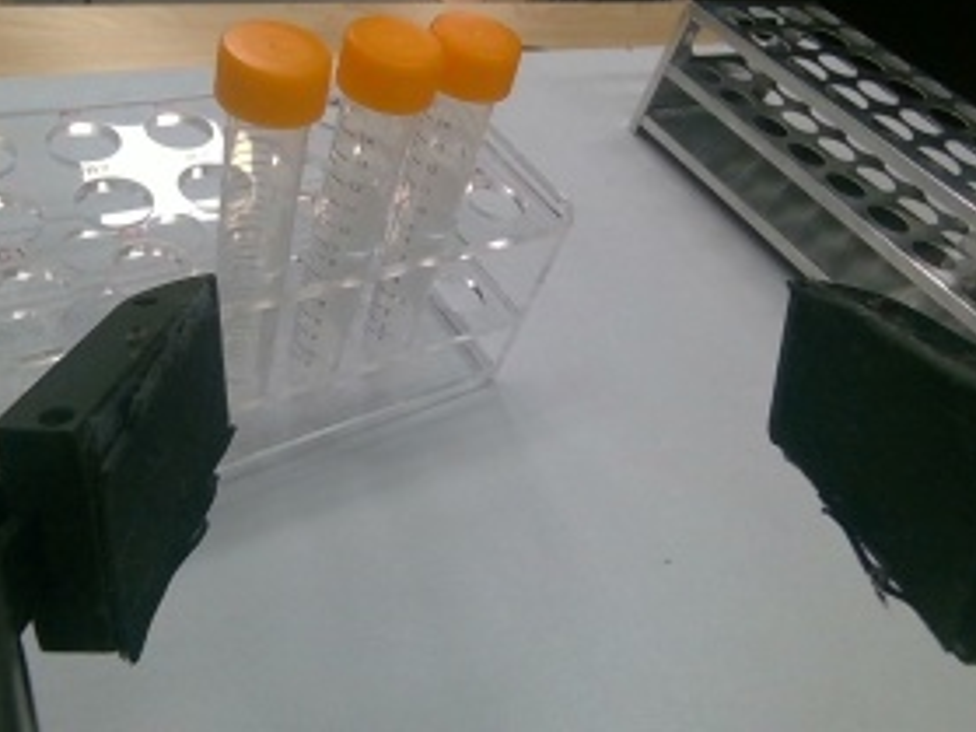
Suppose the robot picks up the orange-capped tube near (x=271, y=85), then the smooth matt orange cap near (x=481, y=43). Which way does its hand move between the picks, right or left? right
If this photo were flipped top-to-bottom, would the orange-capped tube near (x=271, y=85) be to the right or left of the smooth matt orange cap near (x=481, y=43)? left
